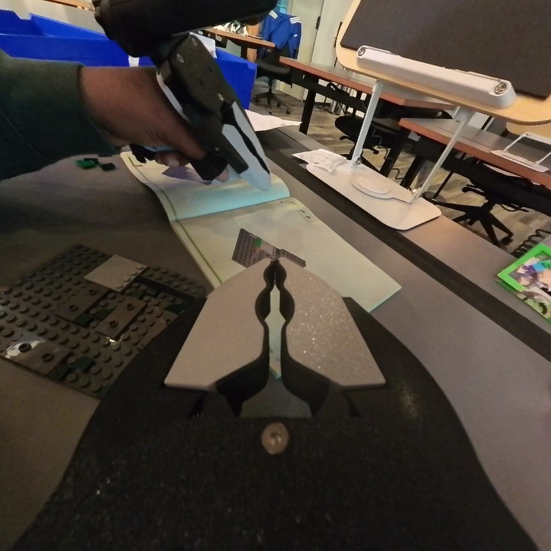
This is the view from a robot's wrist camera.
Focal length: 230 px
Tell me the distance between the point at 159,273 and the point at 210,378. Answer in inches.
6.0 inches.
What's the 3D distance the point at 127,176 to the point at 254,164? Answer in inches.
7.3 inches.
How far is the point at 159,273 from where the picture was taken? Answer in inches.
7.6 inches.
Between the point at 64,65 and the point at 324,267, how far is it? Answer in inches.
11.1 inches.
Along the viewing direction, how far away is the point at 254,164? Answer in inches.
9.6 inches.
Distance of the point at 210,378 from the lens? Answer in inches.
2.6 inches.
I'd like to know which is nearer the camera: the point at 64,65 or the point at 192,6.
The point at 192,6.
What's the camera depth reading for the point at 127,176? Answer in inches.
12.1 inches.
